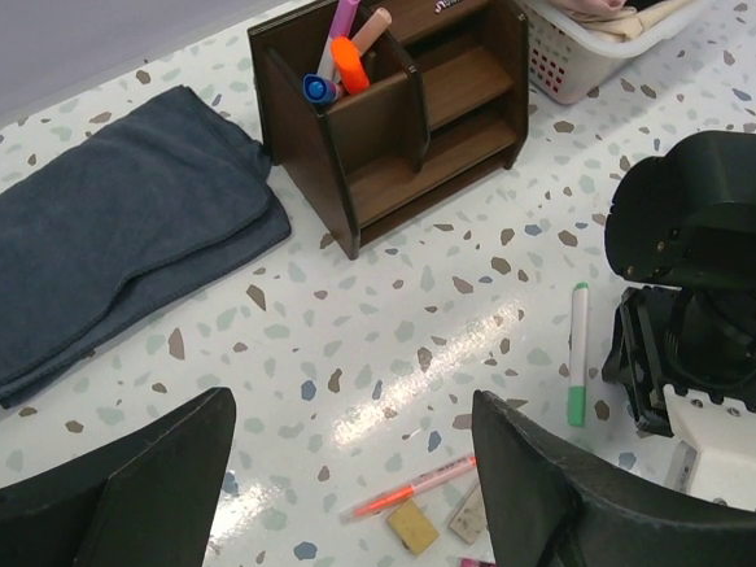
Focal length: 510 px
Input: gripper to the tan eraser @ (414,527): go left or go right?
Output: Right
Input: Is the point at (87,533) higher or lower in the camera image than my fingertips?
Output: Lower
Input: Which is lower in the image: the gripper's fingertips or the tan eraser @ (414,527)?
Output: The tan eraser @ (414,527)
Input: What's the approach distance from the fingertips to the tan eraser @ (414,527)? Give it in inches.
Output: Around 1.7 in
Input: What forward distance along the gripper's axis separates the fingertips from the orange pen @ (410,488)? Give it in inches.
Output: Around 2.7 in
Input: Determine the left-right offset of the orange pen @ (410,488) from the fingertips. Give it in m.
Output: Right 0.031 m
